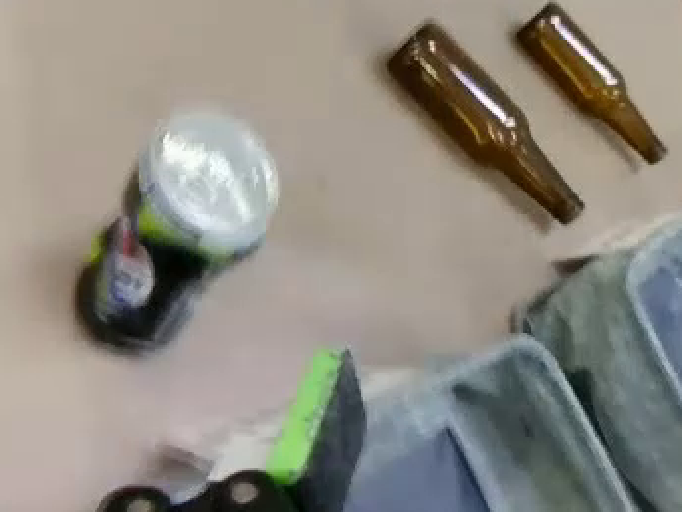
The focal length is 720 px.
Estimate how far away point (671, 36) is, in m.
0.962
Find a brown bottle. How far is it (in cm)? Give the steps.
Pixel: (431, 66)
Edge pixels: (406, 41), (578, 214)
Size in pixels = sqrt((578 - 406)**2 + (214 - 41)**2) = 244 px
Actual size ~ 19.2 cm
Depth = focal length * actual size / size in pixels = 720 * 19.2 / 244 = 56.7 cm
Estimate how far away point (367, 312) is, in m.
0.436
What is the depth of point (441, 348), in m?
0.455
